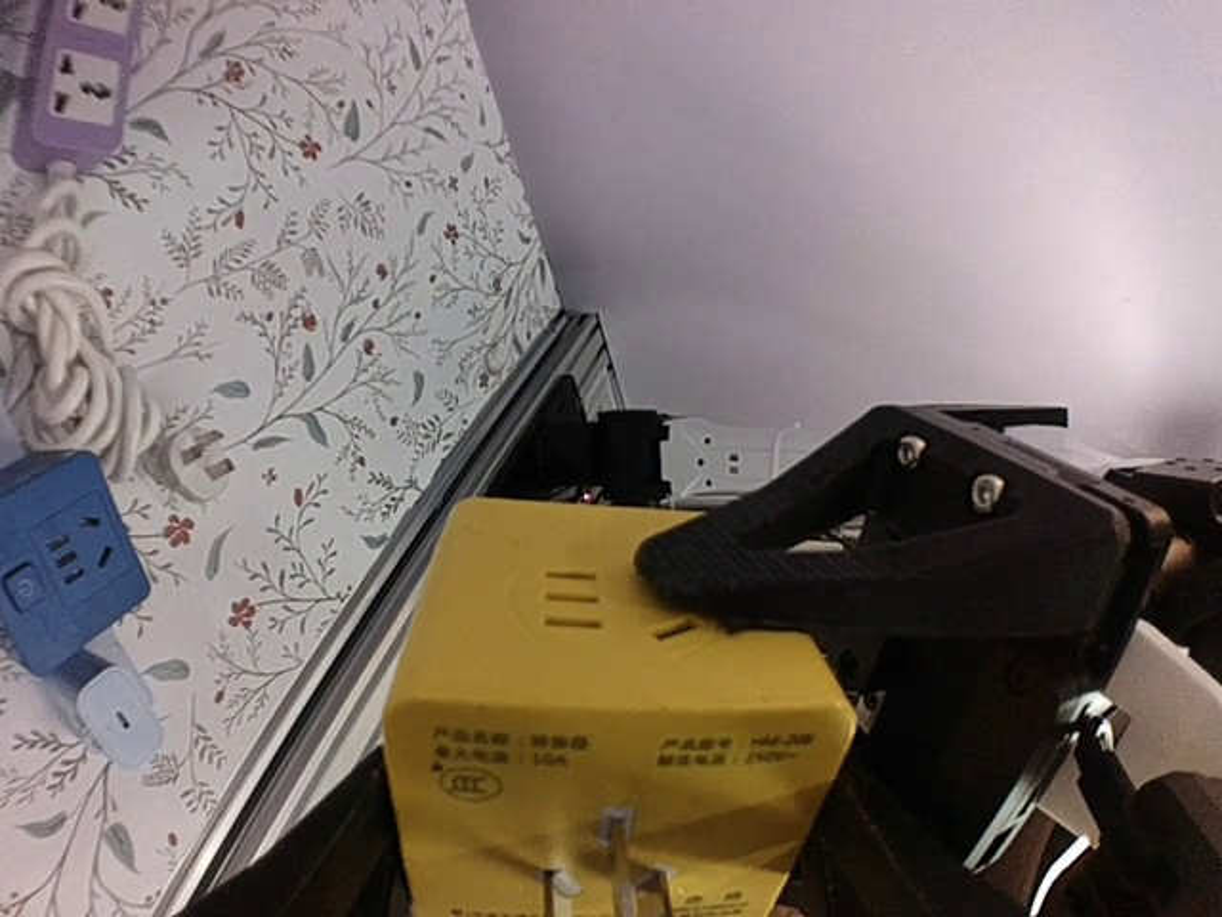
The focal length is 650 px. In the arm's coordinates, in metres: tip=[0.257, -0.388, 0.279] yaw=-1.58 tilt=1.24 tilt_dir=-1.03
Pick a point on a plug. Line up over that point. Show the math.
Plug: at (73, 574)
Going straight down, the gripper lands at: (607, 785)
Offset right in the picture: about -0.002 m
Offset up in the picture: about 0.016 m
Picture right, in the arm's axes = (cos(yaw), sin(yaw)) = (cos(-1.58), sin(-1.58)) = (-0.009, -1.000)
Picture up, in the arm's axes = (-sin(yaw), cos(yaw)) = (1.000, -0.009)
Move = offset right * picture right + offset up * picture up = -0.002 * (-0.009, -1.000) + 0.016 * (1.000, -0.009) = (0.016, 0.002) m
Goal = tip + move = (0.257, -0.388) + (0.016, 0.002) = (0.273, -0.386) m
Distance to move = sqrt(0.016^2 + 0.002^2) = 0.016 m
Lined up already (within 0.02 m)? 0.016 < 0.02, so yes
